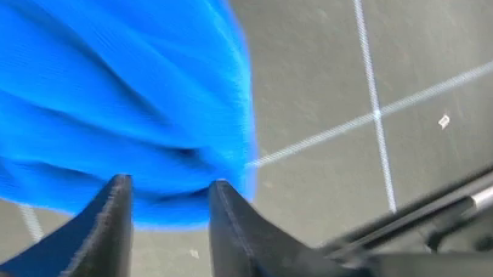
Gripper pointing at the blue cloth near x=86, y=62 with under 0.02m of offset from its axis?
no
